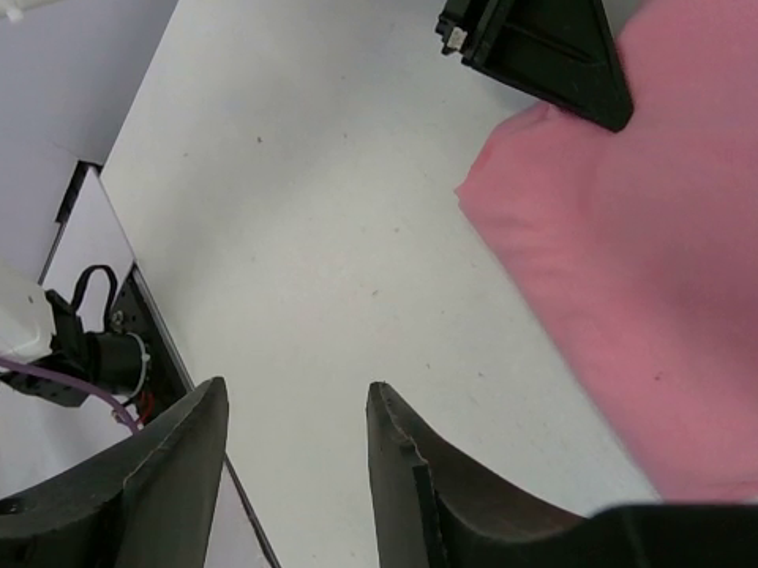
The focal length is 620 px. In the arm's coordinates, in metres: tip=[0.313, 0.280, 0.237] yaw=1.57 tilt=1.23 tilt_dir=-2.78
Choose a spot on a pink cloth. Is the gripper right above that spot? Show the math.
Pink cloth: pixel (664, 243)
Going straight down, the gripper lands at: (614, 422)
Offset right in the image ≈ 0.032 m
Offset up in the image ≈ 0.077 m
Image right, in the arm's axes = (cos(yaw), sin(yaw)) = (cos(1.57), sin(1.57)) = (0.001, 1.000)
Image up, in the arm's axes = (-sin(yaw), cos(yaw)) = (-1.000, 0.001)
Move = offset right × image right + offset up × image up = 0.032 × (0.001, 1.000) + 0.077 × (-1.000, 0.001) = (-0.077, 0.032) m
New position = tip + move = (0.313, 0.280) + (-0.077, 0.032) = (0.236, 0.312) m
Distance to move = √((-0.077)² + 0.032²) = 0.083 m
Lined up (within 0.02 m)? 0.083 ≥ 0.02, so no
